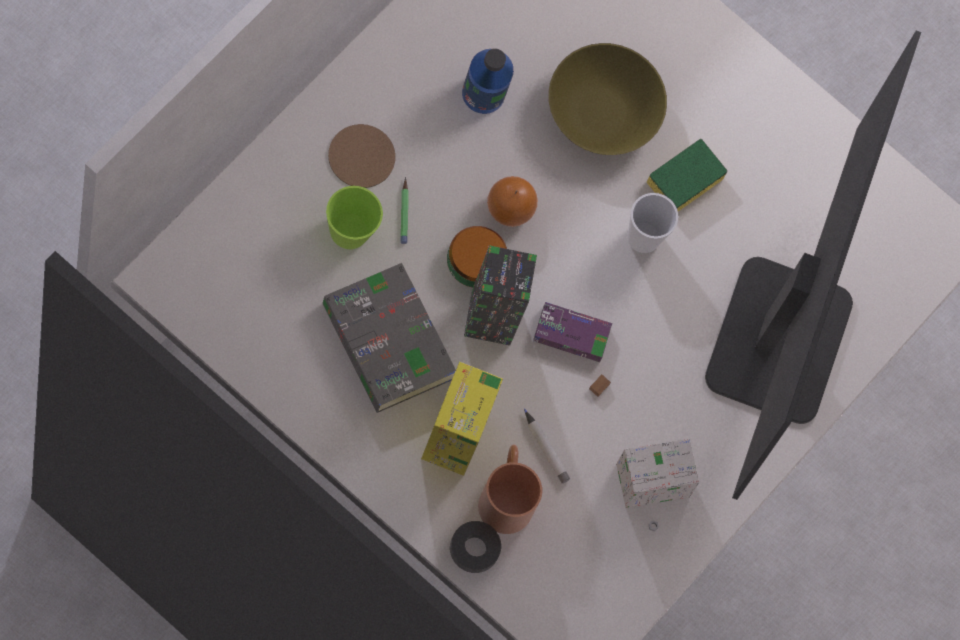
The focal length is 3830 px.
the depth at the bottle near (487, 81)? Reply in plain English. Maybe 18 ft.
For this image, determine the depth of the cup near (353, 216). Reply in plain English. Its depth is about 18 ft.
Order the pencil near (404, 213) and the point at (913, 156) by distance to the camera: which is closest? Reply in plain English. Closer: the pencil near (404, 213)
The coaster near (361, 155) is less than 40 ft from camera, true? Yes
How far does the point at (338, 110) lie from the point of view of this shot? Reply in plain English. I'd estimate 18 ft.
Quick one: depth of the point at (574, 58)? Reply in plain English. 18 ft or so.
